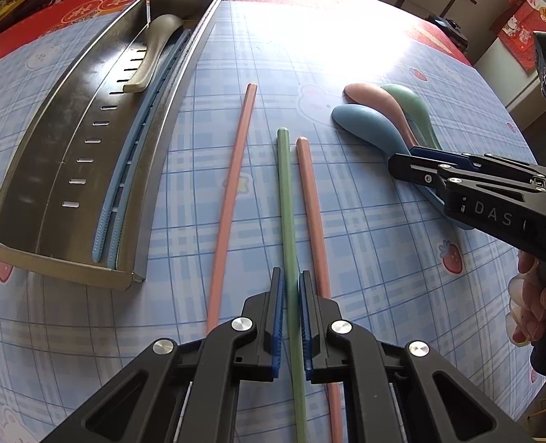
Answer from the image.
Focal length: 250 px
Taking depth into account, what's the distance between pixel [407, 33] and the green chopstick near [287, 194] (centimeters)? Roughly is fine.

They're about 45 centimeters apart.

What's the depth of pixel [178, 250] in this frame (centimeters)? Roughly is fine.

About 13 centimeters.

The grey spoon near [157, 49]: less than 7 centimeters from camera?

No.

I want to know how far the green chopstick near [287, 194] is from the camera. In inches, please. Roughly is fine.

Its depth is about 6 inches.

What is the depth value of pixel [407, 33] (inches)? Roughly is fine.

It's about 13 inches away.

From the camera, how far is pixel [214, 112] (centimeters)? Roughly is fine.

Looks like 16 centimeters.

